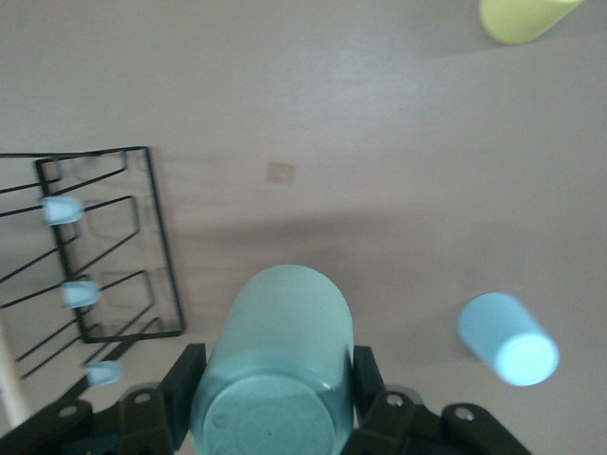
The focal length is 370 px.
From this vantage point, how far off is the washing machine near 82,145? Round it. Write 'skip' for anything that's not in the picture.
skip

Looking at this photo, what's the depth of point 367,401? Round it.
12 cm.

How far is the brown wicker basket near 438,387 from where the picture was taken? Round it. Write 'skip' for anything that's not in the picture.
skip

Give a pixel on a pale green cup, and its distance along the optical axis in cm. Write 'skip' for anything that's not in the picture.
276,371, 12 cm

Tell me the distance from the viewpoint to point 356,61. Round it.
38 cm.

